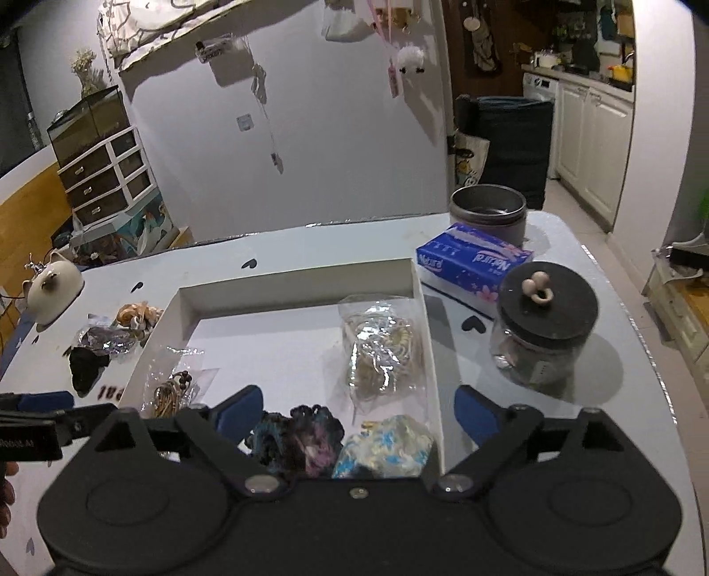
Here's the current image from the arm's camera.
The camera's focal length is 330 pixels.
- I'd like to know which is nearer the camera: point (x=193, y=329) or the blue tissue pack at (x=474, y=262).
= blue tissue pack at (x=474, y=262)
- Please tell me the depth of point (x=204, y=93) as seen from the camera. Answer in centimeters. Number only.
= 87.8
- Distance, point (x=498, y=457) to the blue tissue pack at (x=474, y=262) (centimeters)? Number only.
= 30.2
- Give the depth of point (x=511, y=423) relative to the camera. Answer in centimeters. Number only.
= 7.7
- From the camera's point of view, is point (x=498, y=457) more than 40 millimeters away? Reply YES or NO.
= YES
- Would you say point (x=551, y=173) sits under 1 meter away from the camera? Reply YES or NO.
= NO
